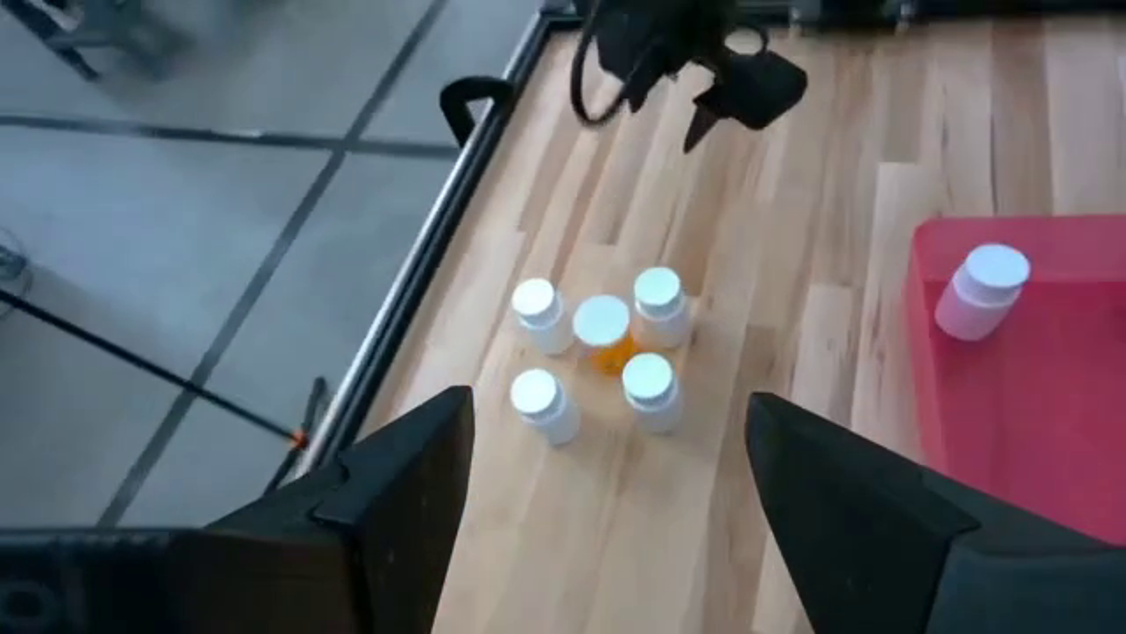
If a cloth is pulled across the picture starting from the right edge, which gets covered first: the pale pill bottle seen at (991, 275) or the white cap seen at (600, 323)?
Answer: the pale pill bottle
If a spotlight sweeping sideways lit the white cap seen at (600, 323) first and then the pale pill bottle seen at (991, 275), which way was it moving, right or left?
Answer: right
